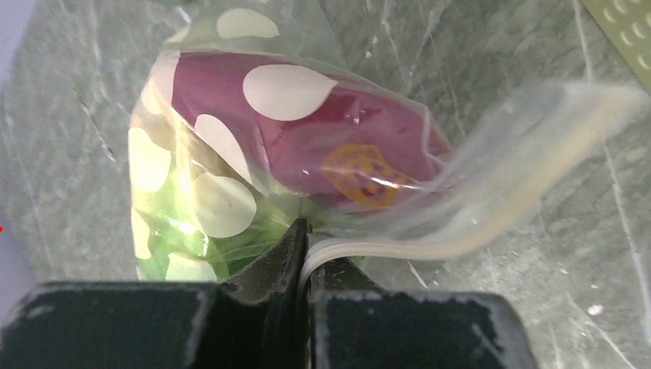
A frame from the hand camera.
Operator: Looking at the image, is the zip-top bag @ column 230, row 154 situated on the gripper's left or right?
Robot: left
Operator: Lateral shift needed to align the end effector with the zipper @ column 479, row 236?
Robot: right 11.2 cm
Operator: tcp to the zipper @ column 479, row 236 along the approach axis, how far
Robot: about 3.7 cm
